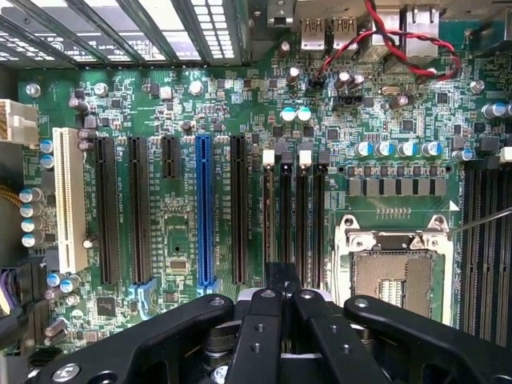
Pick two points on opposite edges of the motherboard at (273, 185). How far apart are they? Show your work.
True span ~ 26.6 cm
Endpoints: (37, 202), (463, 173)
Span in the image = sqrt((463 - 37)**2 + (202 - 173)**2) = 427 px
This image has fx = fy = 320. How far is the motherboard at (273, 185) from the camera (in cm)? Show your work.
Distance = focal length * true span / span in the image = 320 * 26.6 / 427 = 19.9 cm
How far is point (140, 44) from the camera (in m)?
0.162
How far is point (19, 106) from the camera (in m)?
0.177
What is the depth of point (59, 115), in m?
0.193
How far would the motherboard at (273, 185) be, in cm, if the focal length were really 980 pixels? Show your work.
Distance = focal length * true span / span in the image = 980 * 26.6 / 427 = 61.0 cm
